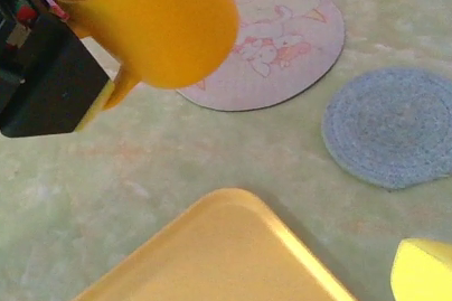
### Is the blue-grey coaster @ (x=399, y=129) more or less of a hazard to an arm working on the right side of the view than to one on the left?
more

### If the left and right halves of the photo were swapped, would the blue-grey coaster @ (x=399, y=129) end up in the left half?
yes

